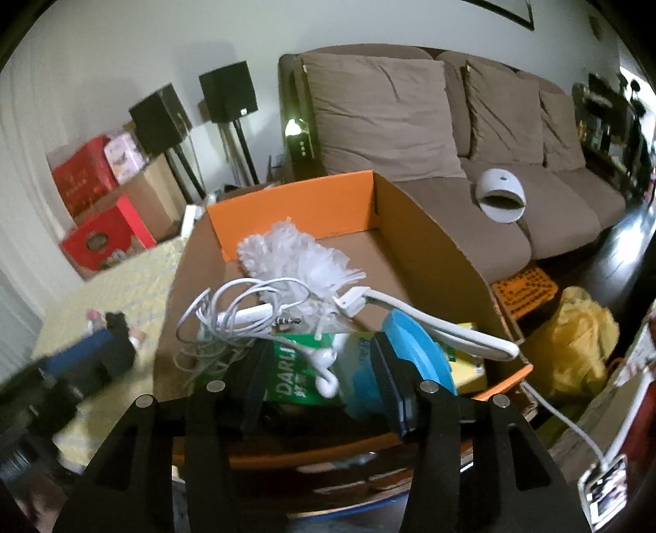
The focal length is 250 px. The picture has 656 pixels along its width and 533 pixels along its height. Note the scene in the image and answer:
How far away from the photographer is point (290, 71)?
77.3cm

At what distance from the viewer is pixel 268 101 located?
896mm

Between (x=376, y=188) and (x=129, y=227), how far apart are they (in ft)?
2.45

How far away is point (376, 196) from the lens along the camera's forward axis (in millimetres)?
338

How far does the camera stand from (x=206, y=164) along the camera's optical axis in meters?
1.02

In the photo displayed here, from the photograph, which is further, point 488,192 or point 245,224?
point 488,192

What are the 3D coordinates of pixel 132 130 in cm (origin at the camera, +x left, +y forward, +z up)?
(68.0, 60.9, 50.8)

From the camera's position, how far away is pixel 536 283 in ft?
2.38

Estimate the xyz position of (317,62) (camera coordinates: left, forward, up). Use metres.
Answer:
(0.015, 0.644, 0.716)

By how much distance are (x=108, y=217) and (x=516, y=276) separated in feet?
4.76

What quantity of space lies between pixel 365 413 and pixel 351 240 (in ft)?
0.85

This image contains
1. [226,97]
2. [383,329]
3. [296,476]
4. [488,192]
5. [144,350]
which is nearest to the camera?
[383,329]

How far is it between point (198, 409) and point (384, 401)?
0.07 m

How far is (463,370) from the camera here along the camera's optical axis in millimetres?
149

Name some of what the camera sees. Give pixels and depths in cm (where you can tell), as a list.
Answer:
- box [430, 246]: 23.7 cm
- white cable [443, 324]
- earbuds [324, 369]
- duster [299, 258]: 22.9 cm
- yellow pack [471, 361]: 15.2 cm

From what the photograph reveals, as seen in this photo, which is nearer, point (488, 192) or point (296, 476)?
point (296, 476)

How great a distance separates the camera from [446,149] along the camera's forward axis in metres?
0.77

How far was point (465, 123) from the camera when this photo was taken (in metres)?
0.80
